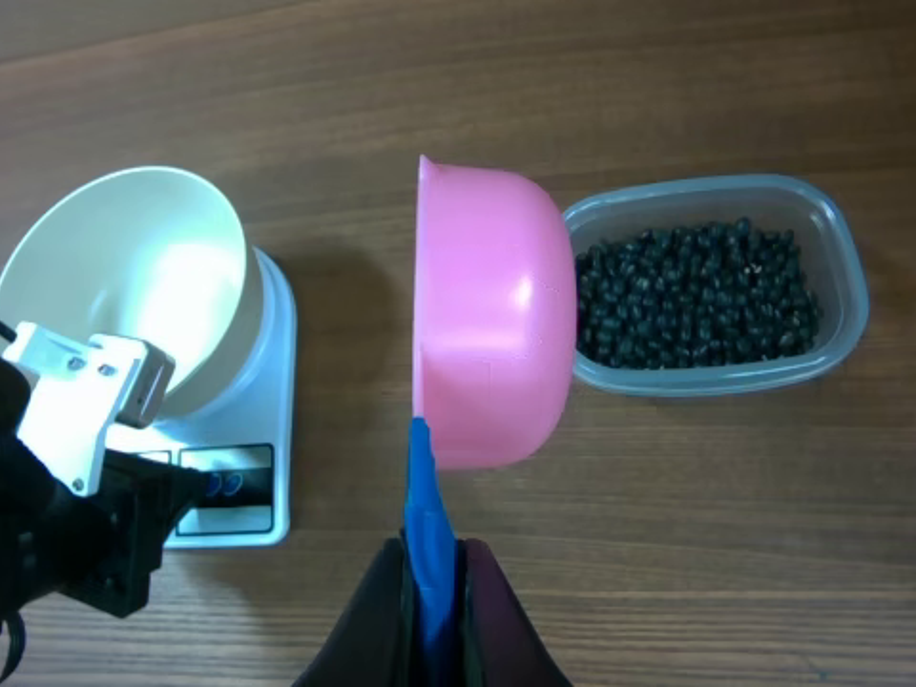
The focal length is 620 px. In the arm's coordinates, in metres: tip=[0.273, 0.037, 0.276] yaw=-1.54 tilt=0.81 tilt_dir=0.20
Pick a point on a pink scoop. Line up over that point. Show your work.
Pink scoop: pixel (495, 296)
Where the gripper would land: (520, 576)
Offset right in the image ≈ 0.010 m, ignoring height (the point only appears left of the landing spot because of the viewpoint)
Offset up in the image ≈ 0.046 m
Image right, in the arm's axes = (cos(yaw), sin(yaw)) = (cos(-1.54), sin(-1.54)) = (0.031, -1.000)
Image up, in the arm's axes = (-sin(yaw), cos(yaw)) = (1.000, 0.031)
Move = offset right × image right + offset up × image up = 0.010 × (0.031, -1.000) + 0.046 × (1.000, 0.031) = (0.046, -0.009) m
New position = tip + move = (0.273, 0.037) + (0.046, -0.009) = (0.319, 0.028) m
Distance to move = √(0.046² + (-0.009)²) = 0.047 m
Already lined up (within 0.02 m)? 0.047 ≥ 0.02, so no
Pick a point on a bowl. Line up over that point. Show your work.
Bowl: pixel (130, 266)
Where the gripper would land: (520, 576)
Offset right in the image ≈ -0.261 m
Offset up in the image ≈ 0.200 m
Image right, in the arm's axes = (cos(yaw), sin(yaw)) = (cos(-1.54), sin(-1.54)) = (0.031, -1.000)
Image up, in the arm's axes = (-sin(yaw), cos(yaw)) = (1.000, 0.031)
Move = offset right × image right + offset up × image up = -0.261 × (0.031, -1.000) + 0.200 × (1.000, 0.031) = (0.192, 0.267) m
New position = tip + move = (0.273, 0.037) + (0.192, 0.267) = (0.465, 0.304) m
Distance to move = √(0.192² + 0.267²) = 0.329 m
Already lined up (within 0.02 m)? 0.329 ≥ 0.02, so no
